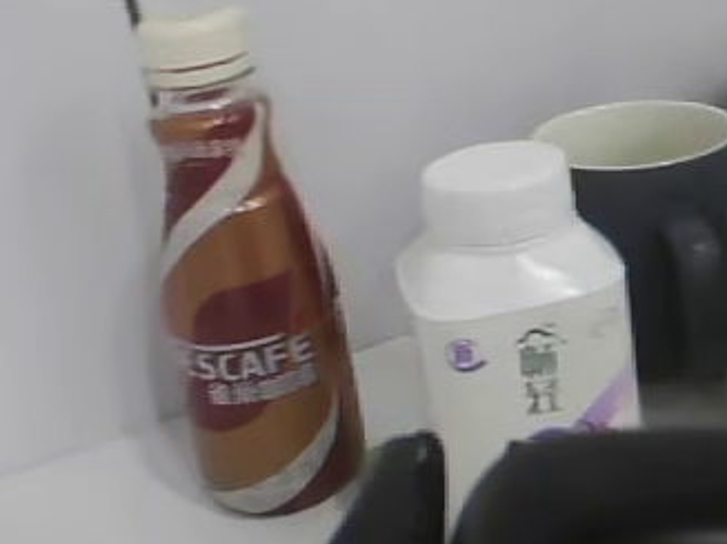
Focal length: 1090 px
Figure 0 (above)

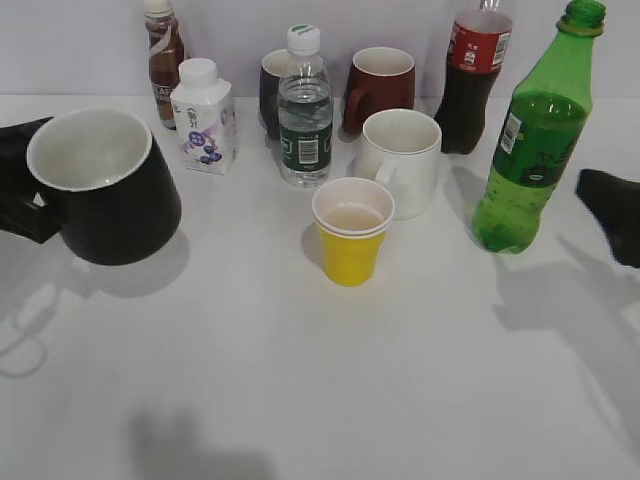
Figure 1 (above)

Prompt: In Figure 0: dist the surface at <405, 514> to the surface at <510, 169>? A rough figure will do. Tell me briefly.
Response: I get 19 cm.

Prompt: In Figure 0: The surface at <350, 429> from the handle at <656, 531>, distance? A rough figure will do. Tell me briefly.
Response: Approximately 29 cm.

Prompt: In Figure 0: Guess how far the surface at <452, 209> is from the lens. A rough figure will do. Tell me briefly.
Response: It's roughly 27 cm from the lens.

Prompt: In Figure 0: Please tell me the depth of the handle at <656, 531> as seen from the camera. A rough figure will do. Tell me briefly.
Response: Somewhere near 8 cm.

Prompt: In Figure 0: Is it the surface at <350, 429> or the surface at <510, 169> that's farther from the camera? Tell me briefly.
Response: Farther: the surface at <350, 429>

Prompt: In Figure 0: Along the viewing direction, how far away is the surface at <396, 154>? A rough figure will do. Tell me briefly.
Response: It's 44 cm away.

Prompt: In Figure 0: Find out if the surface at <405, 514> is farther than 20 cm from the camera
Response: Nope

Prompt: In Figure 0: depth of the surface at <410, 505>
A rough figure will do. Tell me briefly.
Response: 10 cm.

